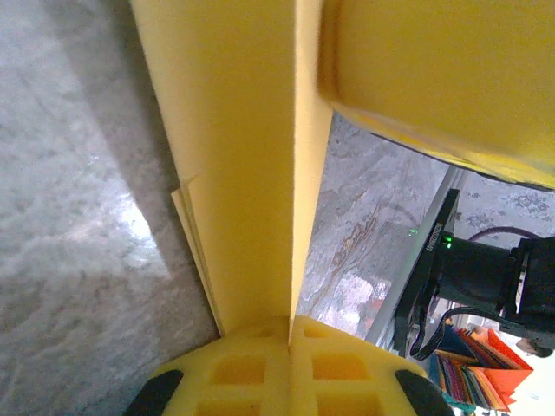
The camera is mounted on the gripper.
distance camera the spot at pixel (363, 334)
194 mm

Which object has the greater depth, the spot at pixel (395, 152) or the spot at pixel (395, 290)?
the spot at pixel (395, 290)

What's the depth to the folded layers at (243, 173)?
54 mm

Give me the direct distance from the folded layers at (243, 173) to the spot at pixel (153, 87).
18 mm

